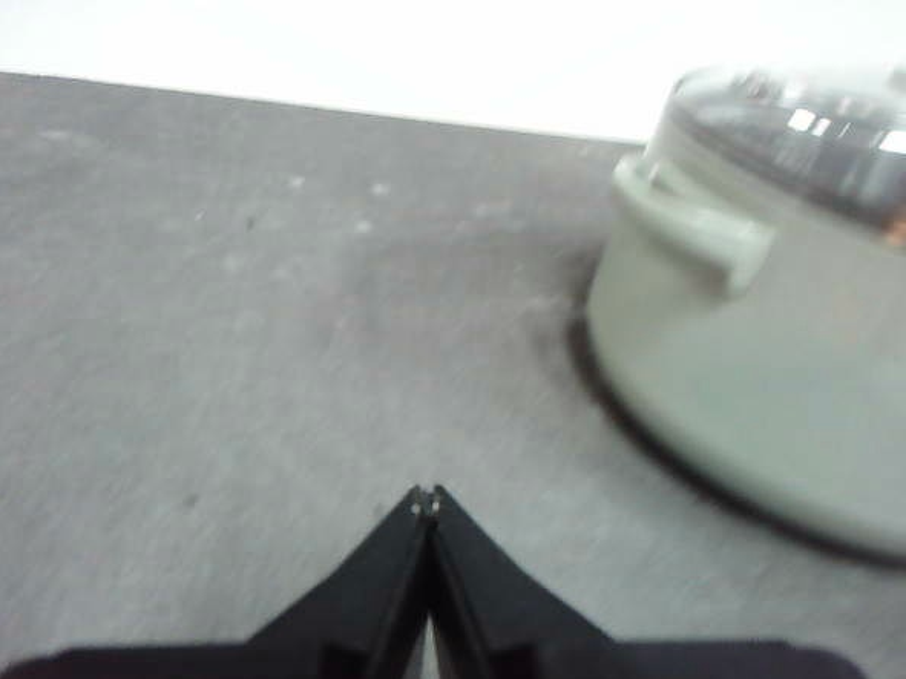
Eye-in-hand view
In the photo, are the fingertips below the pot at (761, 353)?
yes
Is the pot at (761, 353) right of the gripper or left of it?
right
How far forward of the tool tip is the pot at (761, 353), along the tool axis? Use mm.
134
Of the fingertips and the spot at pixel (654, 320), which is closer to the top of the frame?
the spot at pixel (654, 320)
